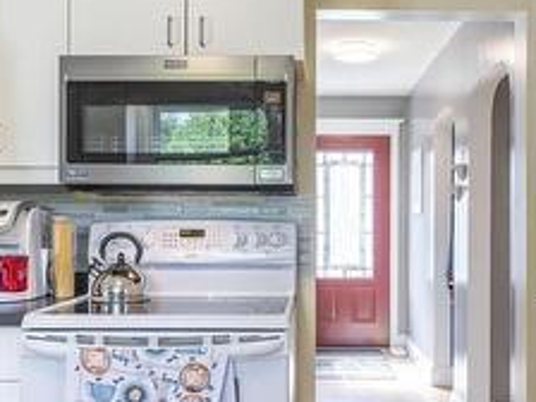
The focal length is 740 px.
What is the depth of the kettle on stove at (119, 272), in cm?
239.2
